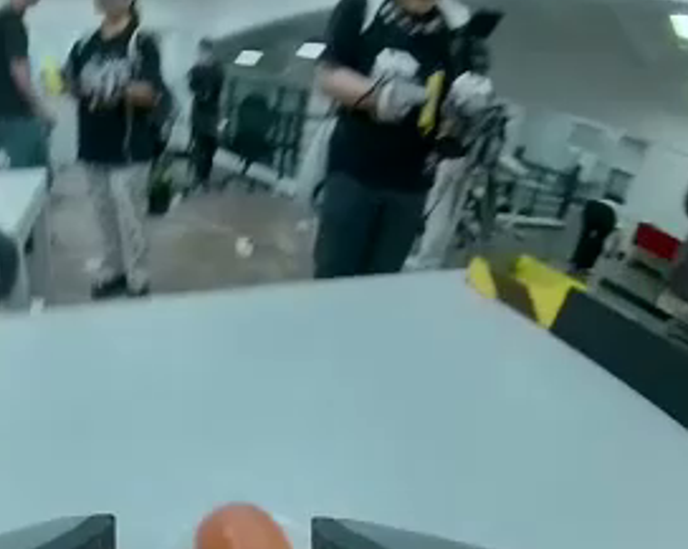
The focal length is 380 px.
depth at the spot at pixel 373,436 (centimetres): 29.9
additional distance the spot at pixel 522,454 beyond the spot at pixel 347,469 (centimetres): 6.3
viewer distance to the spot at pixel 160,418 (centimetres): 25.2
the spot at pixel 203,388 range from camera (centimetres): 29.7
